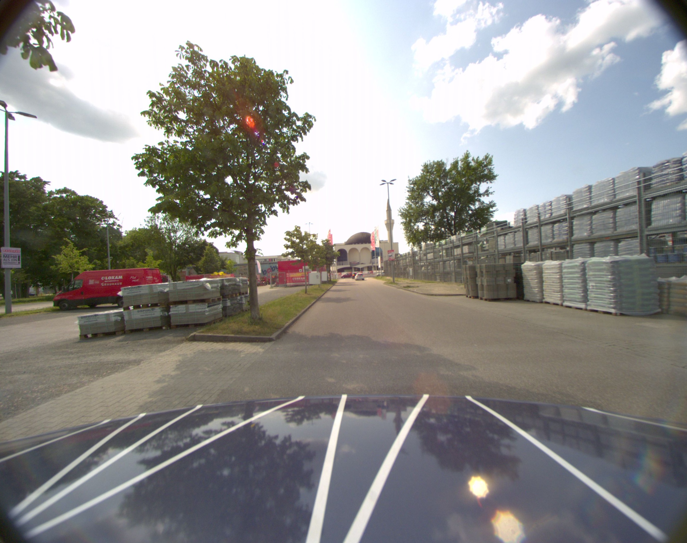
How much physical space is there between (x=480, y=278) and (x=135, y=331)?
12.9m

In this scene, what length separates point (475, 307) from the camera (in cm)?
1015

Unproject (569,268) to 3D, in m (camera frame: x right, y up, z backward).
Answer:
(7.48, 0.17, -8.05)

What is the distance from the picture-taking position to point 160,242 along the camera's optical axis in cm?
5940

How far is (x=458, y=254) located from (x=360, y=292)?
34.7 ft

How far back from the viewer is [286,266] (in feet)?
117

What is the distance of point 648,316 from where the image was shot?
6.64 metres

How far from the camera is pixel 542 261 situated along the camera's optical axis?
12242 mm

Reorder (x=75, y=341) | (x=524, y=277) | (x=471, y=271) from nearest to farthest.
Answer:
(x=75, y=341), (x=524, y=277), (x=471, y=271)

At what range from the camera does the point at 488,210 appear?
143 feet

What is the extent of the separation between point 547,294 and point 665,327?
10.6ft

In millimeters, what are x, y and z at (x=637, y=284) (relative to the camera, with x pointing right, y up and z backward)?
(8016, -272, -6615)

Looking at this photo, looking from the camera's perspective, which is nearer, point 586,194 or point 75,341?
point 75,341

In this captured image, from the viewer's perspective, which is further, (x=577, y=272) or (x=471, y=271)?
(x=471, y=271)

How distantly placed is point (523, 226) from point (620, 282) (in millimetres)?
7716

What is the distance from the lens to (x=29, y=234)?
42.7m

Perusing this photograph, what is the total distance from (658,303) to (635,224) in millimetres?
3729

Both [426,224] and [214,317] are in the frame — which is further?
[426,224]

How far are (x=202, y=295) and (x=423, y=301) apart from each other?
403 inches

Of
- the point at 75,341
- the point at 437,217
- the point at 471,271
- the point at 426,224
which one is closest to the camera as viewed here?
the point at 75,341

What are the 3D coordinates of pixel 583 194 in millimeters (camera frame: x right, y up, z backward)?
(10551, 3528, -10657)

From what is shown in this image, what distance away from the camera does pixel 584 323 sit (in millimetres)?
6616

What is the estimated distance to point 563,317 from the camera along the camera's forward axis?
293 inches
